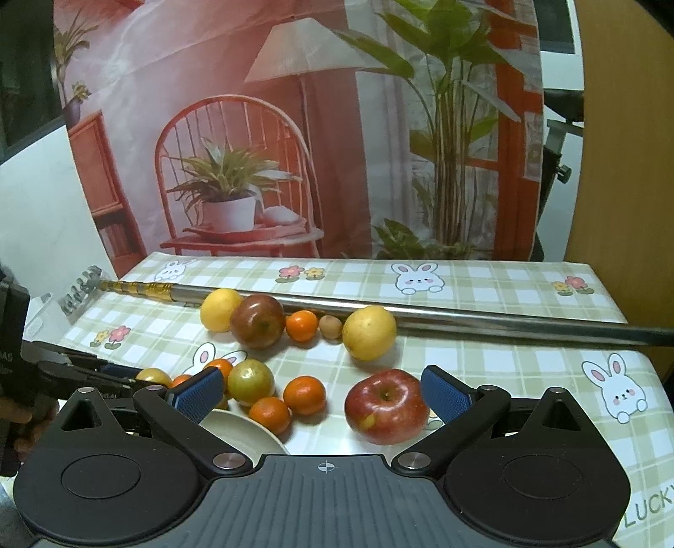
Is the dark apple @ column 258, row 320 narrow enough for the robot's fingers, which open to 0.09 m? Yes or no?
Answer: yes
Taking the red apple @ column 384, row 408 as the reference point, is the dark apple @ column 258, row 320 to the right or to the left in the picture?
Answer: left
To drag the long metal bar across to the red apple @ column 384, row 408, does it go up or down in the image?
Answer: down
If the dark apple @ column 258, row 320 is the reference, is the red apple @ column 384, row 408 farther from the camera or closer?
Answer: closer
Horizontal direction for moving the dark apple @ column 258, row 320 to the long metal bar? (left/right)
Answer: right
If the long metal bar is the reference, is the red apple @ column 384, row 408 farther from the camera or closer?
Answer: closer
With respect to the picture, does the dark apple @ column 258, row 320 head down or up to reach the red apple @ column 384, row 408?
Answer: down
